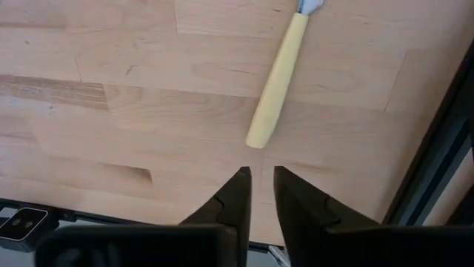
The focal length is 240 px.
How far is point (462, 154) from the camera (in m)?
0.187
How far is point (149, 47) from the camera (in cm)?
19.8
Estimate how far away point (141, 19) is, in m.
0.187
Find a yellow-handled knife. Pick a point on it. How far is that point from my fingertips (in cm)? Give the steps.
Where the fingertips would meet: pixel (261, 176), depth ≈ 10.9 cm
Yellow-handled knife: pixel (275, 81), depth ≈ 19.1 cm
Forward = object depth - fingertip depth = 19.1 - 10.9 = 8.2 cm
Right of the fingertips ≈ 2.0 cm
Down from the fingertips ≈ -6.1 cm
Straight-line distance = √(forward² + right² + down²) = √(8.2² + 2.0² + (-6.1)²) = 10.4 cm
